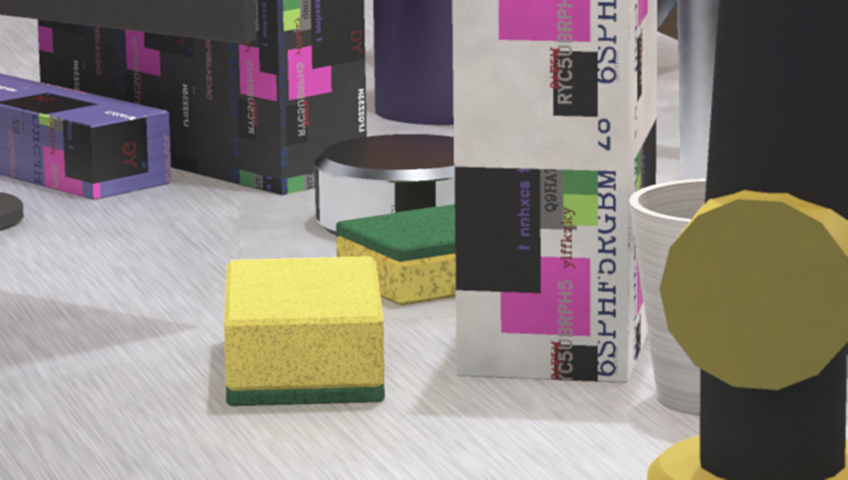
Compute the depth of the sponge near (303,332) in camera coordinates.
Around 1.20 m.
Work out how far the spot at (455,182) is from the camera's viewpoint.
Maybe 1.22 m.
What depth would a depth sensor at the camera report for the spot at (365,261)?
That's 1.28 m.
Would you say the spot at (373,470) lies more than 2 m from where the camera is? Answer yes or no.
No
